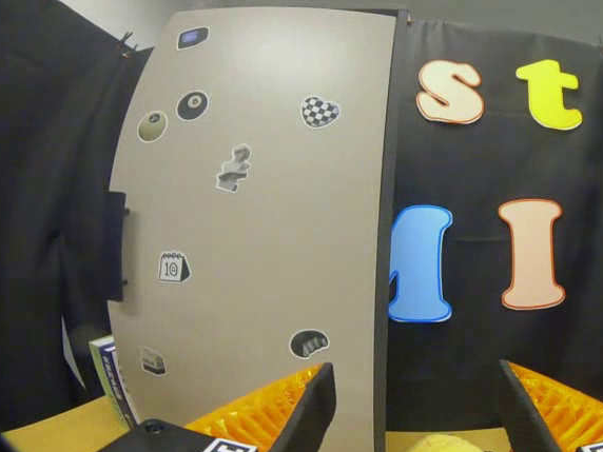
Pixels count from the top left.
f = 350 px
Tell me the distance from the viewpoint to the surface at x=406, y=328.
71.0 cm
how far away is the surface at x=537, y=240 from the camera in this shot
62.7 cm
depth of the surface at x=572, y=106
62.8 cm
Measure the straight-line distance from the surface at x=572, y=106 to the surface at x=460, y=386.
85.7 cm
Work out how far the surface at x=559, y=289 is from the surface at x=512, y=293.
11.2 cm
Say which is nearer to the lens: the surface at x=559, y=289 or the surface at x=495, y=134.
the surface at x=559, y=289
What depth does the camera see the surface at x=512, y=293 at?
63.3 cm
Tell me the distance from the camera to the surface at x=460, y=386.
64.3 cm
